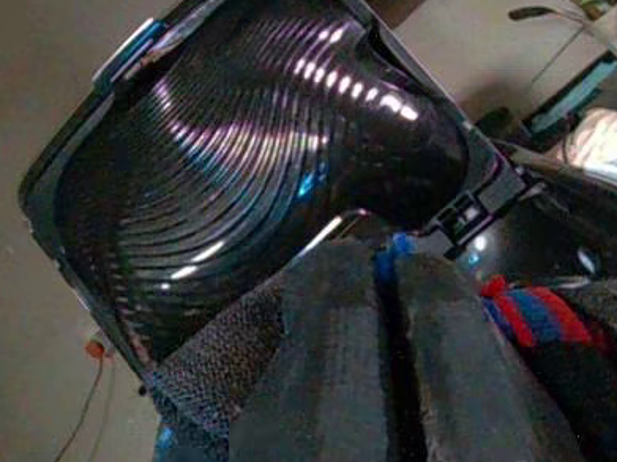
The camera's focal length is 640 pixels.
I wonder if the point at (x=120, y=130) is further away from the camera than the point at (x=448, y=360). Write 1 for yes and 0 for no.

1

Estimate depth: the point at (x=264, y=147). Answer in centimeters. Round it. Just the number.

66

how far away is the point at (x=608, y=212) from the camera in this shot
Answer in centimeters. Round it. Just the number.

42

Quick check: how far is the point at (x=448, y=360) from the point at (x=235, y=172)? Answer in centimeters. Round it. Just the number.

61

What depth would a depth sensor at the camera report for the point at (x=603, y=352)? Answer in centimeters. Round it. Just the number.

9

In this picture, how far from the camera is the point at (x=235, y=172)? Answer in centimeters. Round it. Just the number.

67

